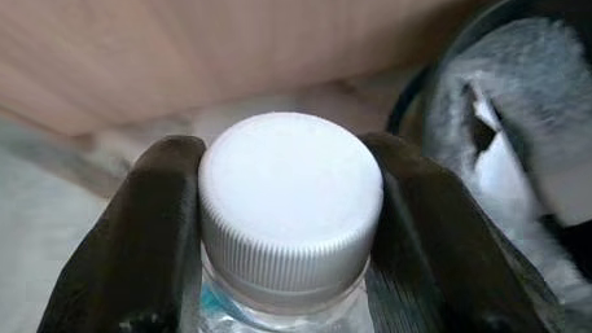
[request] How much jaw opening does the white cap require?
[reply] 26 millimeters.
